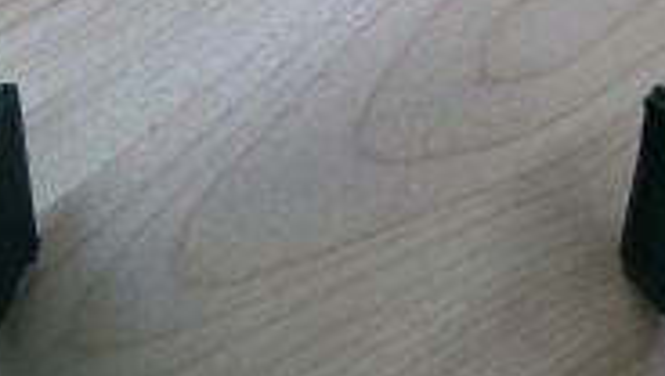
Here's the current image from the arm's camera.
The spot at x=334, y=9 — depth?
0.121 metres
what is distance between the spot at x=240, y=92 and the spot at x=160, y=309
0.034 metres
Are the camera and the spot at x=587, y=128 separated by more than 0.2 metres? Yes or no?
No
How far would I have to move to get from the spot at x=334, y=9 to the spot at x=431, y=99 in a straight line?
0.021 metres
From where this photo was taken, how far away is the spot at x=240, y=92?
0.115 metres
